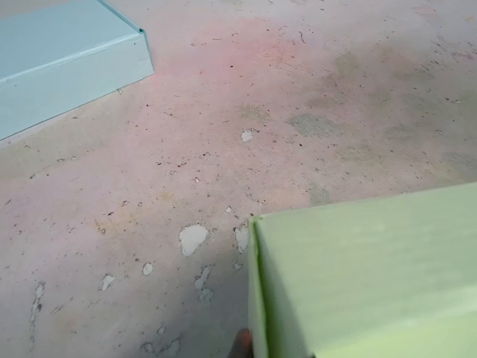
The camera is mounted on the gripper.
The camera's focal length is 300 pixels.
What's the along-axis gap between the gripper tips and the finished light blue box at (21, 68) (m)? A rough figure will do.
0.19 meters.
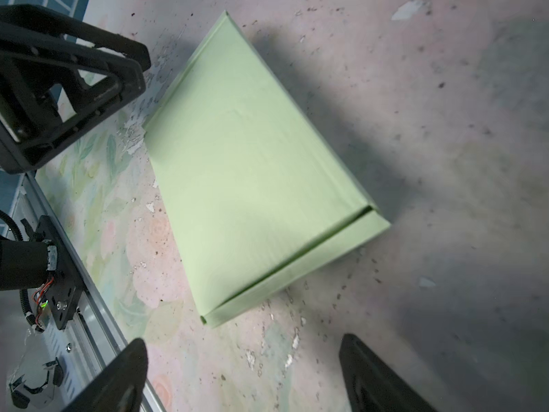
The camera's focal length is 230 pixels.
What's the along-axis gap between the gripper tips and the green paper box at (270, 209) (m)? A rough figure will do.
0.04 meters.
